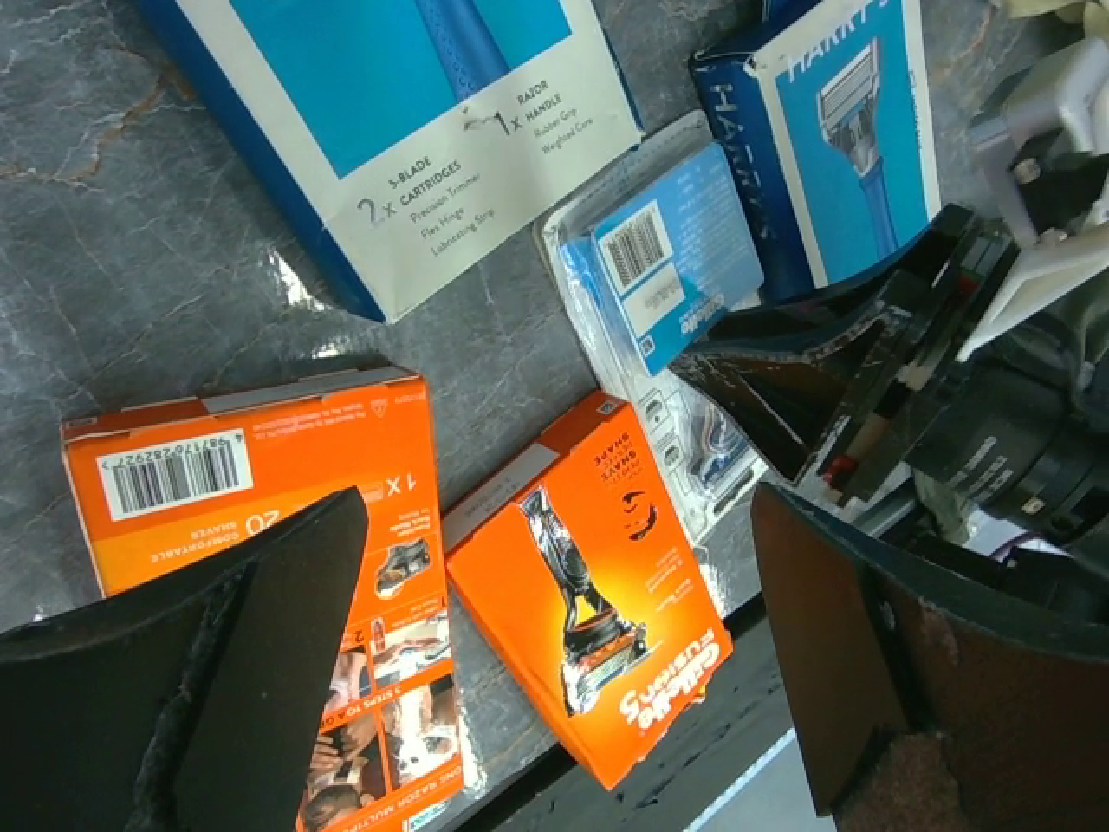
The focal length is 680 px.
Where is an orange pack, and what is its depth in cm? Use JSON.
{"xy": [572, 564], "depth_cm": 28.4}
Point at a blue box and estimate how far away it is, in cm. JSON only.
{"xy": [815, 96], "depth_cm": 28.9}
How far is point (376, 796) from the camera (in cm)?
24.8
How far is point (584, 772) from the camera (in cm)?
35.8
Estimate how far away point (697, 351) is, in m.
0.290
